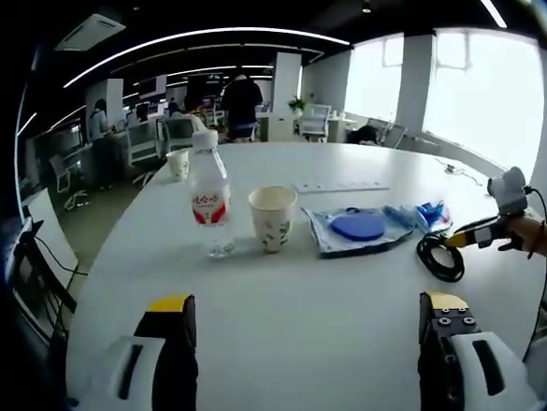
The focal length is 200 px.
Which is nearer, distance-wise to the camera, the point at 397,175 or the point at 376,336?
the point at 376,336

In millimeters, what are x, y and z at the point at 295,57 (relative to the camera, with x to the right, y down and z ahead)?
(470, -4247, 4491)

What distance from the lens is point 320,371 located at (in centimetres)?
13.9

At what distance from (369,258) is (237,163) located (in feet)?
1.76

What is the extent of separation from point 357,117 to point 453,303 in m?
4.11

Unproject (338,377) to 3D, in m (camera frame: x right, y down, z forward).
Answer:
(0.056, 0.167, 0.129)

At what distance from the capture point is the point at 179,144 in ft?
7.39

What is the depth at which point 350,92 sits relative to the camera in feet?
11.98

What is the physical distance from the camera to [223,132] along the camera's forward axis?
93.27 inches

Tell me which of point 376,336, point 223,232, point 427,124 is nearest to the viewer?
point 376,336

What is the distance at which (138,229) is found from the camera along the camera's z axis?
1.109ft

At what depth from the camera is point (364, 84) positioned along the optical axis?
317.5 cm

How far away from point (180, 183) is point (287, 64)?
222.90 inches

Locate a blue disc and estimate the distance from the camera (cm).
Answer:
(359, 228), 32.4 cm

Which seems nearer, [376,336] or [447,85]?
[376,336]

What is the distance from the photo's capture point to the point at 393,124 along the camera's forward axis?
196.2 cm

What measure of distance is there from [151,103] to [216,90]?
1.10 metres

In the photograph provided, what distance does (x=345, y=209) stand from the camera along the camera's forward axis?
1.308 feet
